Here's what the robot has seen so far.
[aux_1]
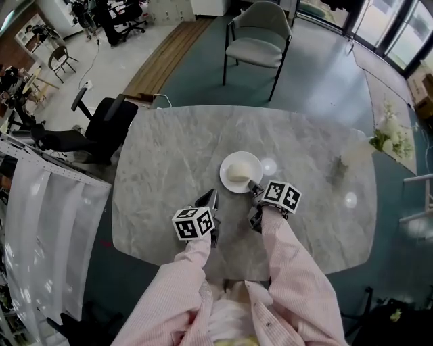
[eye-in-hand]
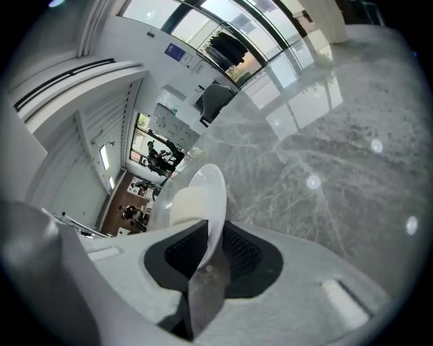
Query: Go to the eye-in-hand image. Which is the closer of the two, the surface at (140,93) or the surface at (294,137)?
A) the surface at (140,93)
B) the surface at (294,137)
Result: B
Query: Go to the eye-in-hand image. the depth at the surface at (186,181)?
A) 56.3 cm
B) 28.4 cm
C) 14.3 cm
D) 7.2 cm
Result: B
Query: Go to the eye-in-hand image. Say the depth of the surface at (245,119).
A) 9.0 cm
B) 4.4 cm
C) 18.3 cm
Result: C
